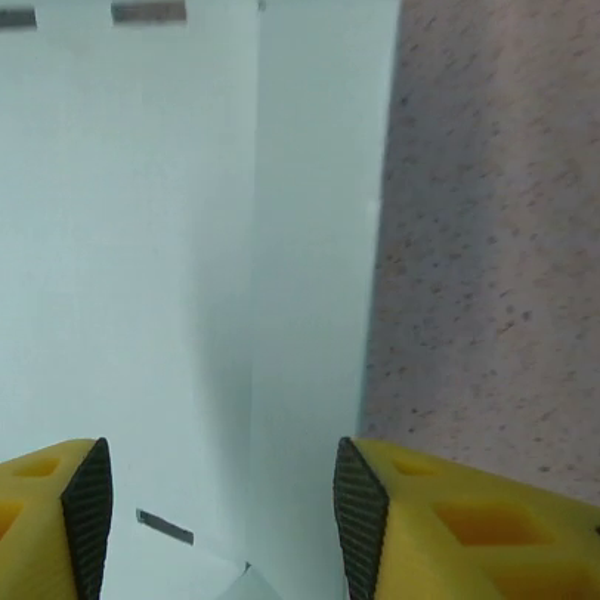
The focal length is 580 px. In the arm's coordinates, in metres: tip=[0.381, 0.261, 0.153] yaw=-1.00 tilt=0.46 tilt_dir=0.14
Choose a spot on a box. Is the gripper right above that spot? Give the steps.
Box: at (59, 192)
Spot straight below the gripper: (174, 370)
Offset right in the image ≈ -0.030 m
Offset up in the image ≈ 0.049 m
Image right, in the arm's axes = (cos(yaw), sin(yaw)) = (cos(-1.00), sin(-1.00)) = (0.540, -0.841)
Image up, in the arm's axes = (-sin(yaw), cos(yaw)) = (0.841, 0.540)
Move = offset right × image right + offset up × image up = -0.030 × (0.540, -0.841) + 0.049 × (0.841, 0.540) = (0.025, 0.052) m
Goal = tip + move = (0.381, 0.261) + (0.025, 0.052) = (0.406, 0.313) m
Distance to move = √(0.025² + 0.052²) = 0.058 m
Lined up (within 0.02 m)? 0.058 ≥ 0.02, so no
